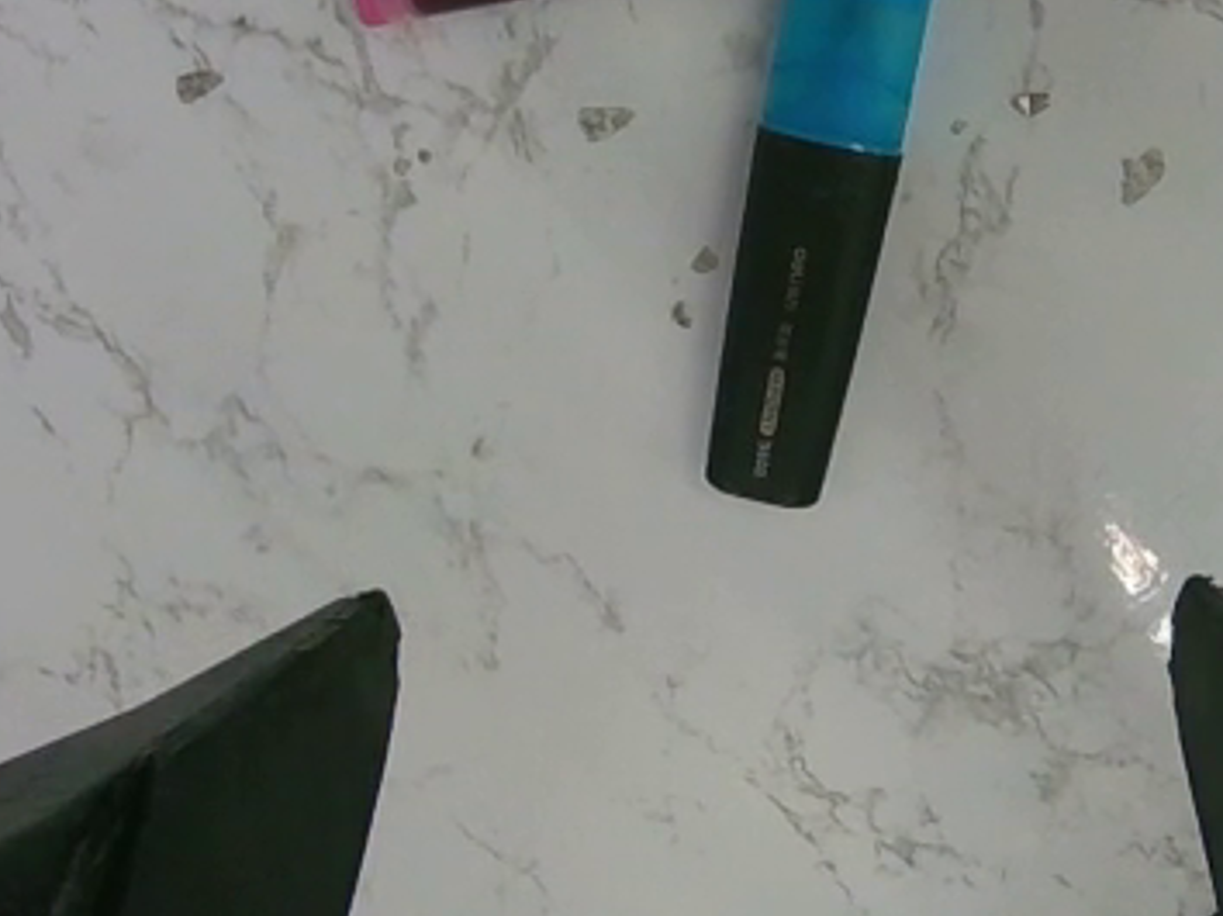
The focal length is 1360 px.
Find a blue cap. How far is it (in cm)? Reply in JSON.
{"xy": [855, 22], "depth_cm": 24.2}
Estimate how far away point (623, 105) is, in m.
0.266
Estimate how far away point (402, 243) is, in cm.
28.0
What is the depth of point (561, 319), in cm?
28.1
